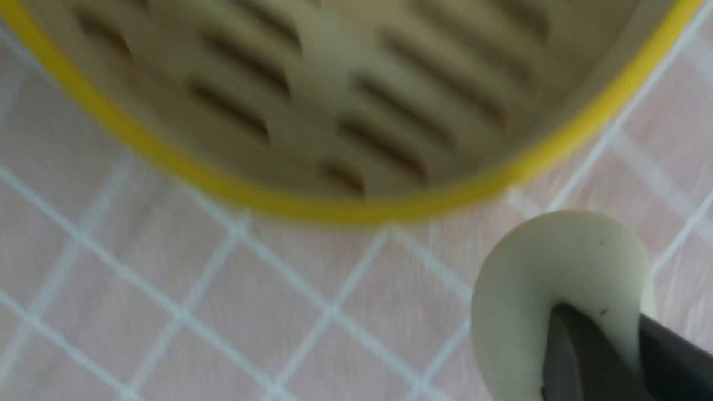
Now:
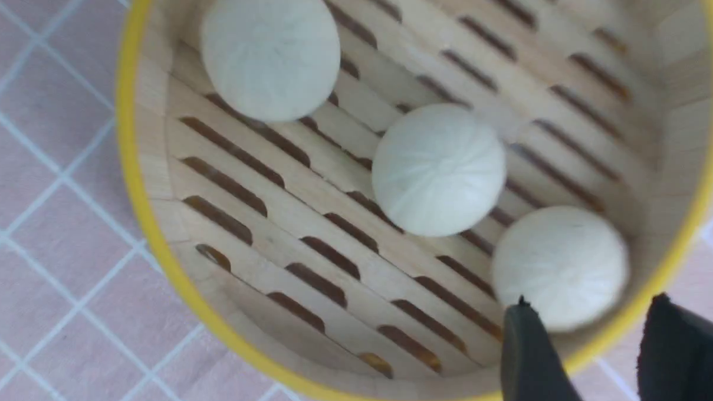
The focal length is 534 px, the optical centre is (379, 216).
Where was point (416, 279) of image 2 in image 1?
[378, 47]
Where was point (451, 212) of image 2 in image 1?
out of view
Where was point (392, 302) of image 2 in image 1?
[351, 78]
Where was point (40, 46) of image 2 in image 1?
out of view
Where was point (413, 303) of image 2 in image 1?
[377, 78]
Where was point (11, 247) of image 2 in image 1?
out of view
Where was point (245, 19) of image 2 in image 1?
out of view
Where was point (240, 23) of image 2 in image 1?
out of view
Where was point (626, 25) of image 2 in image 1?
out of view
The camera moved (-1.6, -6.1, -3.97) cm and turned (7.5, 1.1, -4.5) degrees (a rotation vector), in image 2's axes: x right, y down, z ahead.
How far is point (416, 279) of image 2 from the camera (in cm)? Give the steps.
Same point in image 1: (378, 47)
Lens distortion: small
Without the rotation = (378, 47) rotated by (-7.5, -1.1, 4.5) degrees = (378, 121)
Parallax in y = 121 - 279 = -158 px
Pixels from centre = 121 - 216 = -95 px
Depth = (focal length × move down - pixels from centre × move ahead) / parallax = (534 × (-6.1) - (-95) × (-3.97)) / (-158) = (-3257.4 - 377.15) / (-158) = -3634.55 / (-158) = 23.0 cm
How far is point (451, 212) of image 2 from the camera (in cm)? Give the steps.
Same point in image 1: out of view, so can't triangulate
Estimated depth ≈ 20.4 cm
